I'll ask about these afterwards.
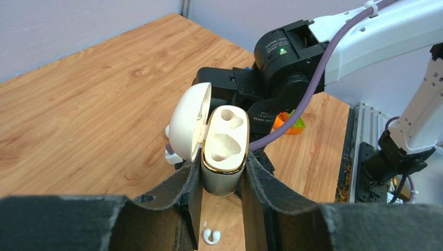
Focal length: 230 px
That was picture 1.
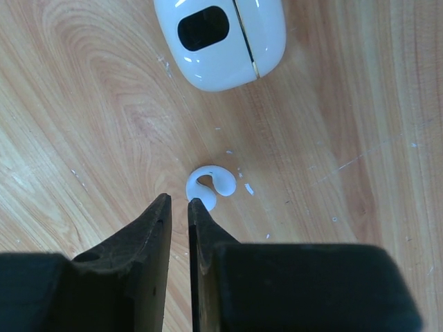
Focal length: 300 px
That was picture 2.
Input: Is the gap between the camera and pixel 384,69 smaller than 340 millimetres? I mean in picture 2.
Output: Yes.
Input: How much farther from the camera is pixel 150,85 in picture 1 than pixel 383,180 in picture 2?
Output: 389 millimetres.
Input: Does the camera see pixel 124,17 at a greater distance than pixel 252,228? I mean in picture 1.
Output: Yes.
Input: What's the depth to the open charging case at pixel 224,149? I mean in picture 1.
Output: ~113 millimetres.
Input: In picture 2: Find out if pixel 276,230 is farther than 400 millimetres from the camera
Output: No.
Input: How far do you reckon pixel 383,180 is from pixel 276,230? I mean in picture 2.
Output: ~65 millimetres.
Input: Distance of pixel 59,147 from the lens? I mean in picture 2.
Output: ~161 millimetres.
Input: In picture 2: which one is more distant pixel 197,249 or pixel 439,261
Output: Pixel 439,261.
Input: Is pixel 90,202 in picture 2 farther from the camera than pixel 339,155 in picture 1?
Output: No.
